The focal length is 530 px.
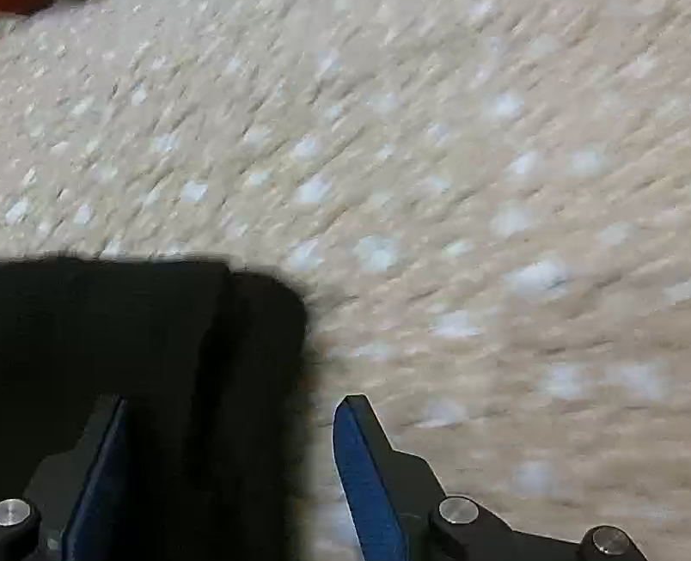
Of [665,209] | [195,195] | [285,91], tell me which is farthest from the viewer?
[285,91]

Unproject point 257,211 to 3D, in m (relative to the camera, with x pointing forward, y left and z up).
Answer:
(0.216, 0.036, 0.028)

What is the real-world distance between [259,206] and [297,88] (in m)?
0.086

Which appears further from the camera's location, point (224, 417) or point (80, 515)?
point (224, 417)

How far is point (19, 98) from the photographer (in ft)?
1.149

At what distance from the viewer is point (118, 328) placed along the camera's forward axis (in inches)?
5.00

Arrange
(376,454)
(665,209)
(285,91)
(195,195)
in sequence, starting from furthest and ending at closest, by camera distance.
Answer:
(285,91)
(195,195)
(665,209)
(376,454)

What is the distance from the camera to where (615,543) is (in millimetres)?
71

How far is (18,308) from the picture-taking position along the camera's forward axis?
0.435 ft

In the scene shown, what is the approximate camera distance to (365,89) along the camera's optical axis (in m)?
0.253

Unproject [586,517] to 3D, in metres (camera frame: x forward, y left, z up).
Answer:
(0.120, -0.067, -0.060)

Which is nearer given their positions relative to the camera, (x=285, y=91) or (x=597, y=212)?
(x=597, y=212)

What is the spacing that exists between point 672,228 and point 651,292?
3.2 centimetres

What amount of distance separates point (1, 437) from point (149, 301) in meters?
0.061

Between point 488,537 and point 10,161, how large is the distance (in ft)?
1.123

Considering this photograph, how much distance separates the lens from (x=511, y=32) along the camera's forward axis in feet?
0.856

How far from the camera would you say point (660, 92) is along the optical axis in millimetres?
212

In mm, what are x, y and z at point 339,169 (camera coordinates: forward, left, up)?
(222, 2, 47)

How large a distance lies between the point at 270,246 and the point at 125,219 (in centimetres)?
7.9

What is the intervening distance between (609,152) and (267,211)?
146mm

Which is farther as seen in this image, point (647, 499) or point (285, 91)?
point (285, 91)

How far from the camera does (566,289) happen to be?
16.4 centimetres

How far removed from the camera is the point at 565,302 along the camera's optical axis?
6.36 inches
